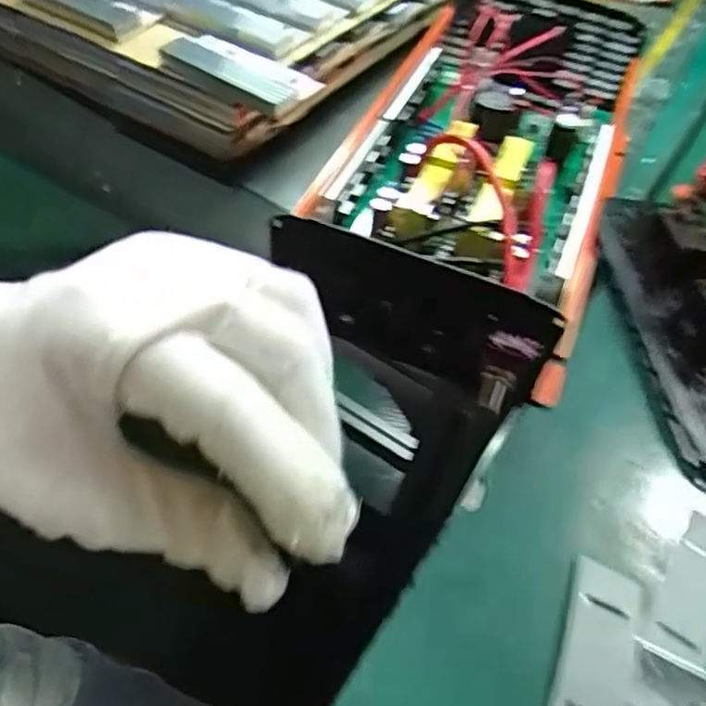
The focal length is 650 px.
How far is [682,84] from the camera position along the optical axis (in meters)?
0.517

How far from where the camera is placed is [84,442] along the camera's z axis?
145 millimetres

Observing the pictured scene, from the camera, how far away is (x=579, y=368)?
12.94 inches

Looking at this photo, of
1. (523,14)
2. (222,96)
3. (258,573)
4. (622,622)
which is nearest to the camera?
(258,573)

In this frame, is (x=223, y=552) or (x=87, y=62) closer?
(x=223, y=552)

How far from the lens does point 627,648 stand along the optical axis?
0.240 metres

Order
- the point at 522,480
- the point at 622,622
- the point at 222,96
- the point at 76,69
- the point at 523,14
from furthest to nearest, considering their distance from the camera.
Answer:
the point at 523,14, the point at 76,69, the point at 222,96, the point at 522,480, the point at 622,622

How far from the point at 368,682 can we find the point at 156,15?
1.286 ft

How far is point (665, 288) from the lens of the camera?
0.355 metres

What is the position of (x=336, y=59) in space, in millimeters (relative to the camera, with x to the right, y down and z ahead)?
(-11, -189, 425)

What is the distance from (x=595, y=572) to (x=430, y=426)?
146mm

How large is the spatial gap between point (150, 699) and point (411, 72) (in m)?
0.431

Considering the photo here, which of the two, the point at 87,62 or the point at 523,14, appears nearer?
the point at 87,62

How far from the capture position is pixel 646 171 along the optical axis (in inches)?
17.65

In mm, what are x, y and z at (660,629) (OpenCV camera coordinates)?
(116, 104, 246)

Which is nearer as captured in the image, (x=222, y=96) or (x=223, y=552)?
(x=223, y=552)

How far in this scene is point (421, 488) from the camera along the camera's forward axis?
408 mm

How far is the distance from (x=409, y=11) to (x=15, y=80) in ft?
0.890

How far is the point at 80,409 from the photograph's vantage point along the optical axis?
0.142m

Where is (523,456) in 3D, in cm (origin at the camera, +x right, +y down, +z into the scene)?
(7.8, 4.8, 29.8)

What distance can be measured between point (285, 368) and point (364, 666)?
140mm

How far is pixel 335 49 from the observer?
42.1 cm

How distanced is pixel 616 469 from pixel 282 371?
8.18 inches
